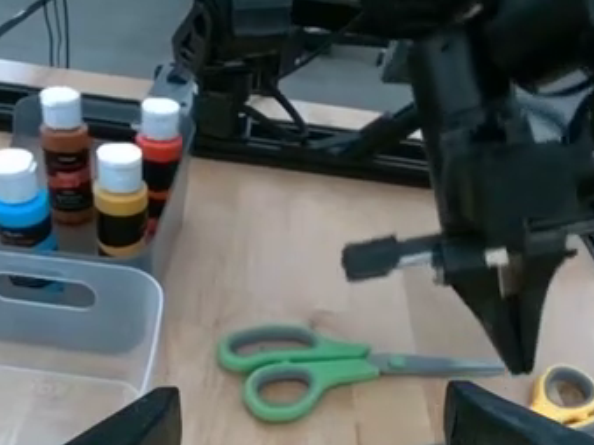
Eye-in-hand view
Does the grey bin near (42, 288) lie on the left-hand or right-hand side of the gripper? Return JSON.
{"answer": "left"}
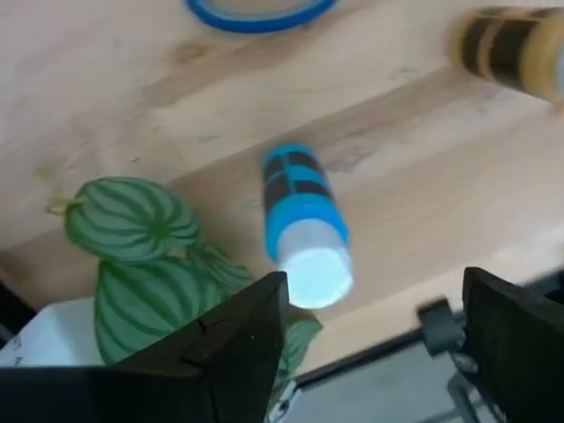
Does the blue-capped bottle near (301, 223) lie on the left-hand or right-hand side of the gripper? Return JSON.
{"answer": "left"}
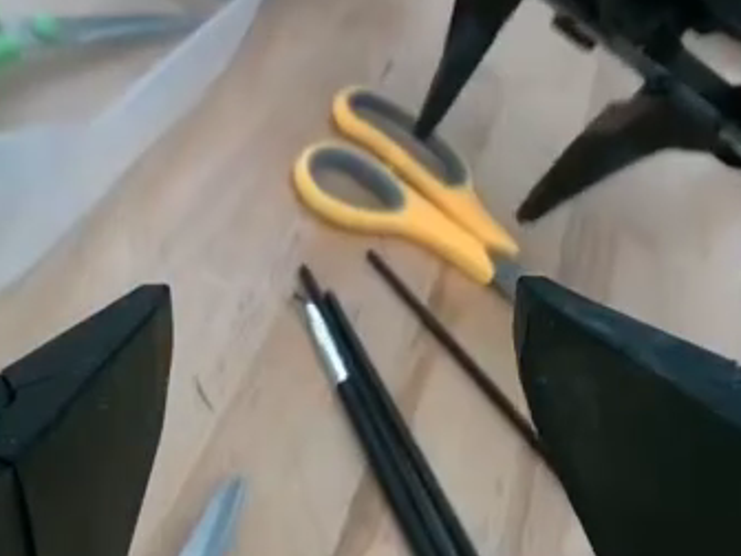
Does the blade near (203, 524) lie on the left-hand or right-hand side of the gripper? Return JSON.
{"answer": "left"}
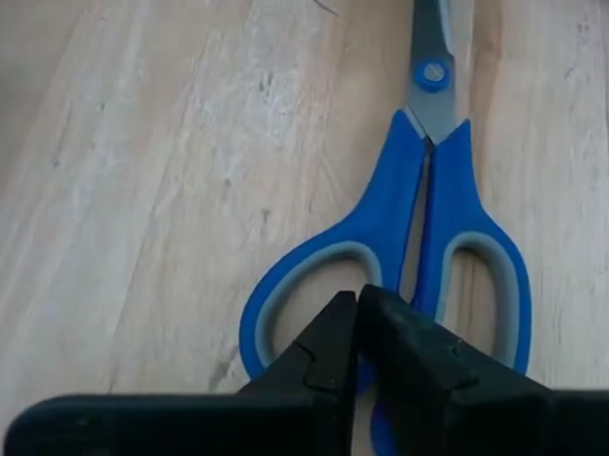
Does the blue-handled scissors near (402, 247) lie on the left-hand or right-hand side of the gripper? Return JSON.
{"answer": "right"}
